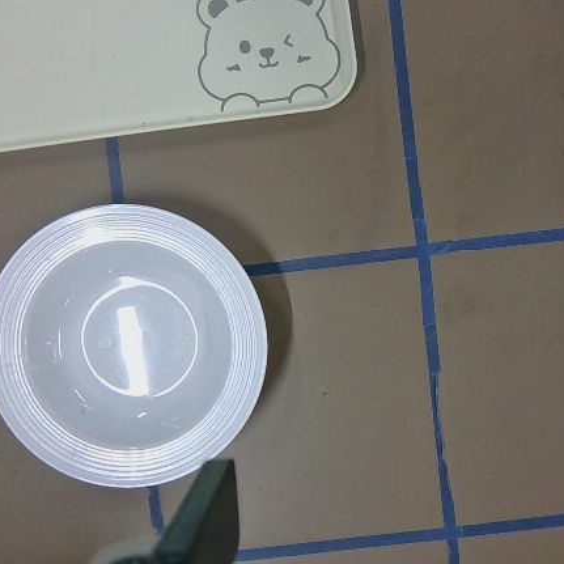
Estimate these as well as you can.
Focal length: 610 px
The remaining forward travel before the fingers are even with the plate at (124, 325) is thirty-three centimetres.
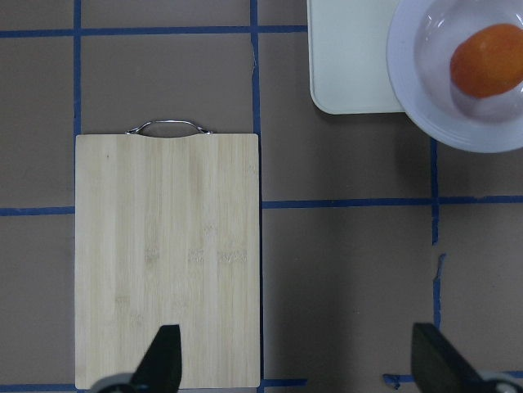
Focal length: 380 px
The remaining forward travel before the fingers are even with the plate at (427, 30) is thirty centimetres.
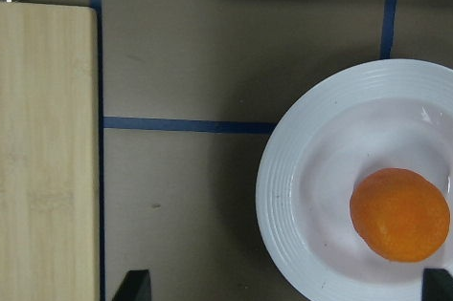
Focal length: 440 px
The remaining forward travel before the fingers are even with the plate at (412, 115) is twenty-one centimetres.
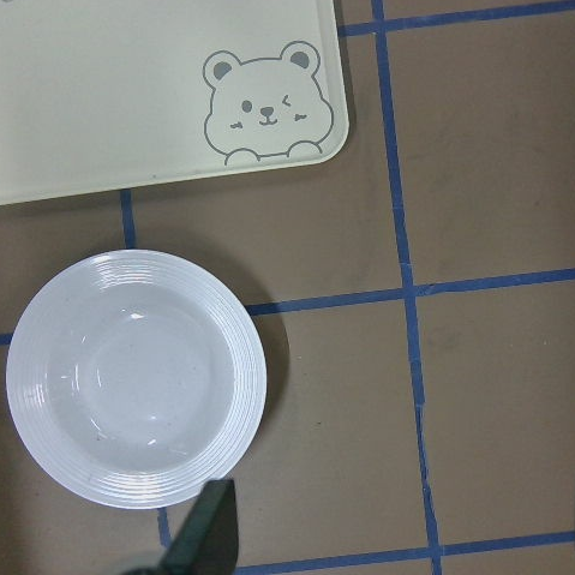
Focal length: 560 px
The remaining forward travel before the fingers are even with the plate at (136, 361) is thirty-four centimetres.
